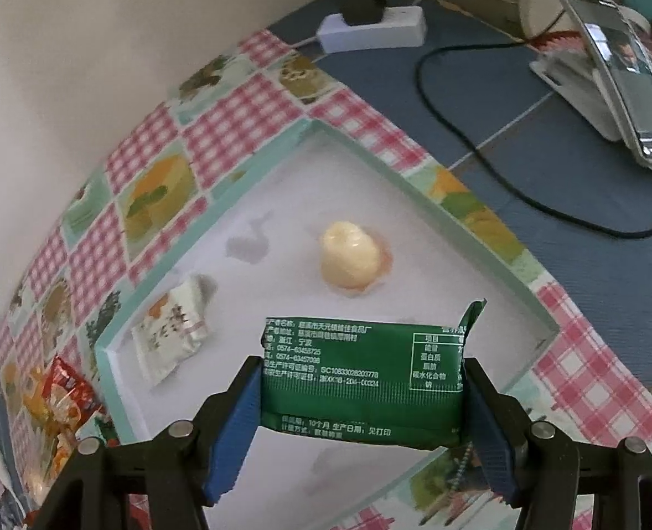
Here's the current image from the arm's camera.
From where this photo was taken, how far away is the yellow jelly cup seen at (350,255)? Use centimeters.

19.2 centimeters

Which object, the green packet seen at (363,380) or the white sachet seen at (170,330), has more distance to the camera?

the white sachet

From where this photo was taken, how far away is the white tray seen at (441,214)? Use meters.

0.190 meters

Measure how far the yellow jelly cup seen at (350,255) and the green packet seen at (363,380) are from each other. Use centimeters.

10.0 centimeters

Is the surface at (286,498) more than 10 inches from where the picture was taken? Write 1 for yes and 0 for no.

0

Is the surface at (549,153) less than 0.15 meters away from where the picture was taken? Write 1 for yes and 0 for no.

0

